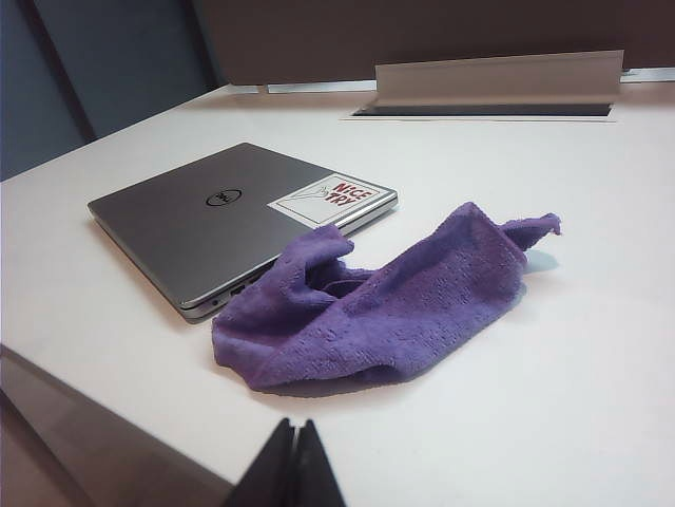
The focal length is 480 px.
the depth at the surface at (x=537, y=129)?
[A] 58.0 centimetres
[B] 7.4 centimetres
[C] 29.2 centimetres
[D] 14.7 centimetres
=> A
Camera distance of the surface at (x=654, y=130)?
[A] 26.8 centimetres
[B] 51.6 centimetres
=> B
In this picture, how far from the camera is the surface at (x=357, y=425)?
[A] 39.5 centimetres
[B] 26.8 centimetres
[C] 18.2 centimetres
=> B
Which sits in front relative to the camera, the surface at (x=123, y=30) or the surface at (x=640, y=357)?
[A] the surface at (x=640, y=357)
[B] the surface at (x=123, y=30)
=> A
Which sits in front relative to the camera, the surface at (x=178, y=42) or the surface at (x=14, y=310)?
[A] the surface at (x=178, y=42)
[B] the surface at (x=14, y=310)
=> B
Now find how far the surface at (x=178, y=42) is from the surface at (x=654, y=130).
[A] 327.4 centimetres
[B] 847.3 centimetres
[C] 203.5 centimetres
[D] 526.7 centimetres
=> A
